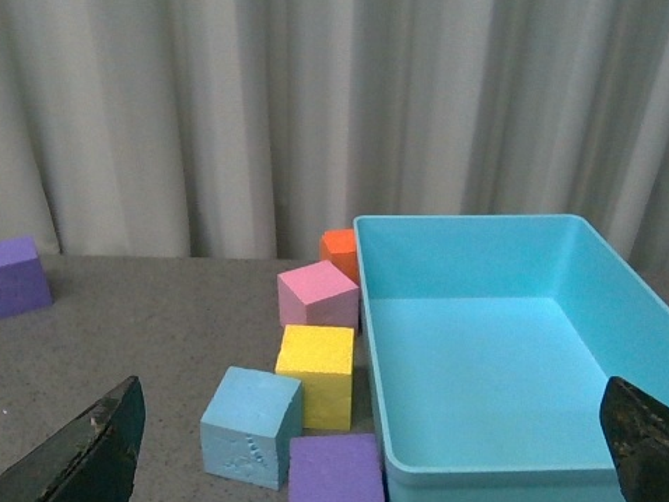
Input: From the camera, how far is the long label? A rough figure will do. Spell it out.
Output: not found
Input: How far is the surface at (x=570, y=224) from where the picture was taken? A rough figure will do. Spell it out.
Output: sixty centimetres
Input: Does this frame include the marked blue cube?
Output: yes
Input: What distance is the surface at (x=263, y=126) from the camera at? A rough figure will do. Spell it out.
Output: sixty-four centimetres
